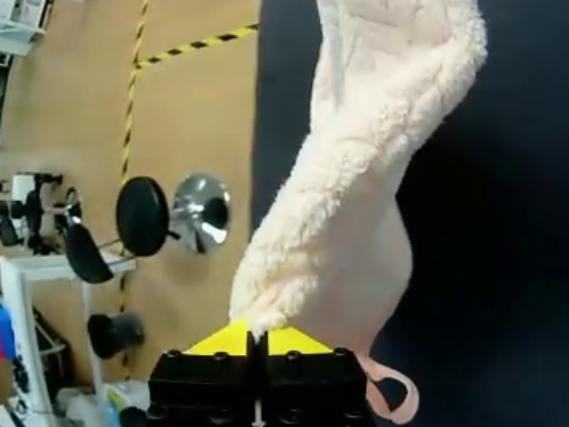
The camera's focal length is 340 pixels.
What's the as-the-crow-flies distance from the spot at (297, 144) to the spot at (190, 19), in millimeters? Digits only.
1473

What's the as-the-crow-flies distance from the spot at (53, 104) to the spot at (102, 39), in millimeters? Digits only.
856

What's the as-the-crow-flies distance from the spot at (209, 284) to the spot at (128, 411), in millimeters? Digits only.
697

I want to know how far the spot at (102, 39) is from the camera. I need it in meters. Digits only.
1.889

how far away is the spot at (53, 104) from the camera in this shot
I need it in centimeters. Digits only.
227.7

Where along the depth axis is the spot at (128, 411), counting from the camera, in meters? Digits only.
1.150

